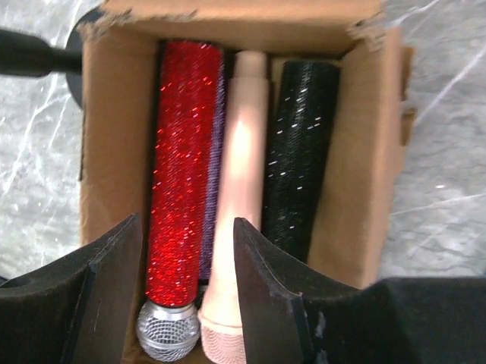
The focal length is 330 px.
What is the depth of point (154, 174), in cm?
23.5
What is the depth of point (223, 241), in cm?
24.5
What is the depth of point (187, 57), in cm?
21.3
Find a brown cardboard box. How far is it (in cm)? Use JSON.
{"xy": [330, 29], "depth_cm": 14.6}
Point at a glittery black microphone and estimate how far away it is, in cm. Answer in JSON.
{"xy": [298, 133], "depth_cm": 24.0}
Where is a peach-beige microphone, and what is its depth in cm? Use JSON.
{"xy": [247, 98], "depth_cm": 24.3}
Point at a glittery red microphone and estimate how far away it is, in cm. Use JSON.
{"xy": [191, 62], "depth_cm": 21.4}
